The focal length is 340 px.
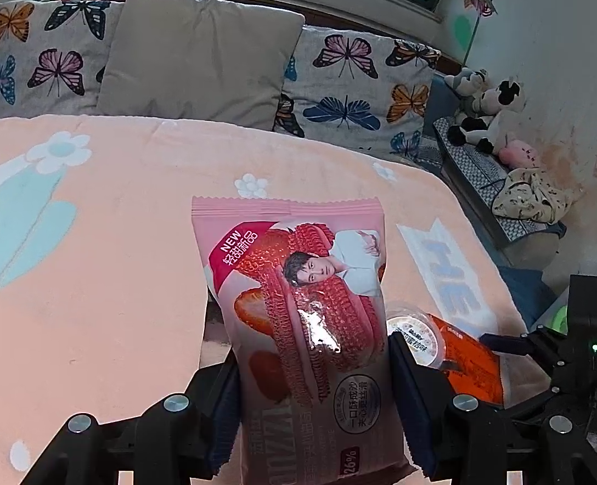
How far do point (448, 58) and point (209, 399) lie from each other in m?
1.688

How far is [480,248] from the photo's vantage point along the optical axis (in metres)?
0.432

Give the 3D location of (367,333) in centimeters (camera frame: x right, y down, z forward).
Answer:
(2.2, 3.0, 10.6)

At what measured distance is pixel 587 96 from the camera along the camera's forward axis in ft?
2.581

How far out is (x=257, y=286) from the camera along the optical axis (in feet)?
0.352

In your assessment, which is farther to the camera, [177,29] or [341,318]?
[177,29]

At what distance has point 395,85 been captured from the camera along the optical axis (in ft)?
3.435

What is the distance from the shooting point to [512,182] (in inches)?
38.11

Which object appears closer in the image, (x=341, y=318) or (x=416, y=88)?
(x=341, y=318)

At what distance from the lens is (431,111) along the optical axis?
1242 mm

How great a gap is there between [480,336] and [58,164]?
0.520 metres

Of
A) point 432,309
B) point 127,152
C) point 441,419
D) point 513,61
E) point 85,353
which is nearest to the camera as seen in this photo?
point 441,419

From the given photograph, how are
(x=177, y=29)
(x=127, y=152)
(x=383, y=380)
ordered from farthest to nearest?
1. (x=177, y=29)
2. (x=127, y=152)
3. (x=383, y=380)

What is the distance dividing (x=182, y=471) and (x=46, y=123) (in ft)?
1.694

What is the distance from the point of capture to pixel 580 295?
17.1 centimetres

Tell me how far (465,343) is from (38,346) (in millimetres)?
363

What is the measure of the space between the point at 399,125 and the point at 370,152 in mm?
153

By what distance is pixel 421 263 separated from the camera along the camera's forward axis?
0.371 metres

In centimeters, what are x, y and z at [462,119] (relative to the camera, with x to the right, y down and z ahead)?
(67.5, -52.1, 122.4)

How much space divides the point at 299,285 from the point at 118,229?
0.248 metres

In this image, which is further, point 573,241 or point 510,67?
point 510,67

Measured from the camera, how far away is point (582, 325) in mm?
154

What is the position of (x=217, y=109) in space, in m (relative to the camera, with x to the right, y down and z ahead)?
(-0.247, -0.399, 0.941)
